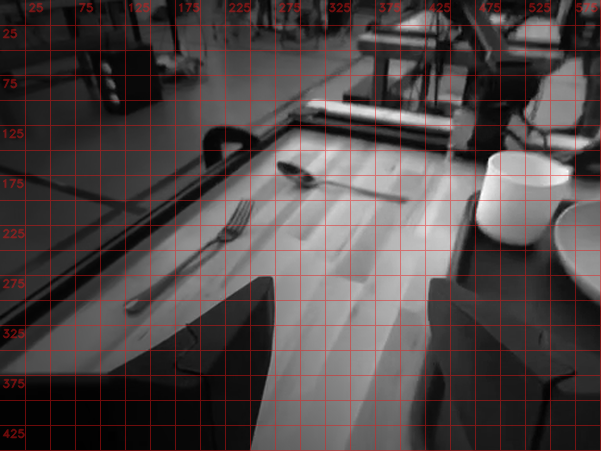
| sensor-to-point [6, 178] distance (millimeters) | 2662 |
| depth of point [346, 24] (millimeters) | 6076 |
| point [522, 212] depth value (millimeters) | 441 |
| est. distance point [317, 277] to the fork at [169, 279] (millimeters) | 161 |
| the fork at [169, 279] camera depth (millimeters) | 446 |
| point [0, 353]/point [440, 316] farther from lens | point [0, 353] |
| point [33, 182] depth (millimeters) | 2608 |
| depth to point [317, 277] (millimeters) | 450 |
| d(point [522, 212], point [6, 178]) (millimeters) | 3081 |
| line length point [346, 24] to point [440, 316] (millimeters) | 6743 |
